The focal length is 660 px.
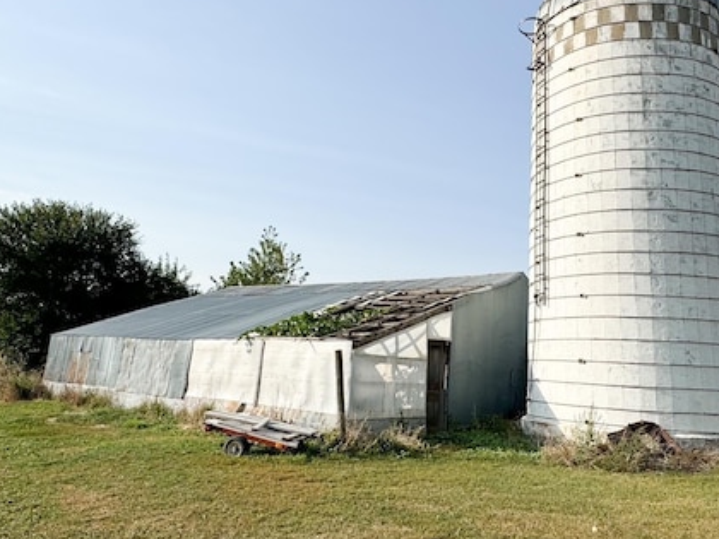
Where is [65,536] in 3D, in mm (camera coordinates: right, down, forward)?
(-3686, 3374, 9061)

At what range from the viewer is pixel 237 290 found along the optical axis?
3842cm

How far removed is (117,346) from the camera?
27561 millimetres

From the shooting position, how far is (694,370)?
15.5 metres

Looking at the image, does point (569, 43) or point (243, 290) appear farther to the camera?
point (243, 290)

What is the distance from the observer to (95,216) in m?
44.5

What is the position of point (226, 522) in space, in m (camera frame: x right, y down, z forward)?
(-1.78, 3.46, 9.54)

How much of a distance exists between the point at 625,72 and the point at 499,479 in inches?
442

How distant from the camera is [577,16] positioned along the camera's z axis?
18.1m

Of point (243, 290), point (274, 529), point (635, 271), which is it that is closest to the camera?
point (274, 529)

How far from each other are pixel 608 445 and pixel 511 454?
7.24ft

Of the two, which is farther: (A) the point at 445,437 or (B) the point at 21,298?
(B) the point at 21,298

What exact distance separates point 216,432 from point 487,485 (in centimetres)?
842

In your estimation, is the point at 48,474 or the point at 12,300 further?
the point at 12,300

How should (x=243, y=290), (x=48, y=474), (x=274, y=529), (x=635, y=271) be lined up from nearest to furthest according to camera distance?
1. (x=274, y=529)
2. (x=48, y=474)
3. (x=635, y=271)
4. (x=243, y=290)

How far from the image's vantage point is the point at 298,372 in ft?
60.2

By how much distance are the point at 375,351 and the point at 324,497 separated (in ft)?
21.5

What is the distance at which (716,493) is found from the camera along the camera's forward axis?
11.5 m

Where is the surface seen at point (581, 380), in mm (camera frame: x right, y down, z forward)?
(5669, 2840, 16481)

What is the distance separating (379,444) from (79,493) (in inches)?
254

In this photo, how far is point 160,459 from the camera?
14.4 m

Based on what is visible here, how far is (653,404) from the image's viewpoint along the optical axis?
15.4m

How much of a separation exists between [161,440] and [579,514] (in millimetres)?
10666
